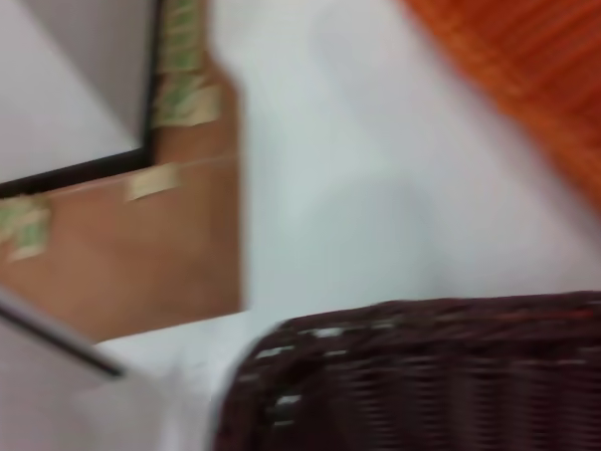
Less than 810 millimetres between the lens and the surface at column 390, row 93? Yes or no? yes
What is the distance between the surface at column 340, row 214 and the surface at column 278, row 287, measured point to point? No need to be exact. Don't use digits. fifty-six millimetres
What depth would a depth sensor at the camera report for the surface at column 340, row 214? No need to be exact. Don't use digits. three hundred fifty millimetres
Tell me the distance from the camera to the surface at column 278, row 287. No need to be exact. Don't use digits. three hundred thirty-nine millimetres
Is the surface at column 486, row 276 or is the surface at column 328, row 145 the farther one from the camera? the surface at column 328, row 145
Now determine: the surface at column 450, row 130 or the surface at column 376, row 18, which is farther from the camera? the surface at column 376, row 18
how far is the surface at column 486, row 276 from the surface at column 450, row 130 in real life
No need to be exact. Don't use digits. ninety-five millimetres
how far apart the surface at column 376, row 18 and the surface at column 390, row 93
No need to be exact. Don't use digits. sixty-seven millimetres
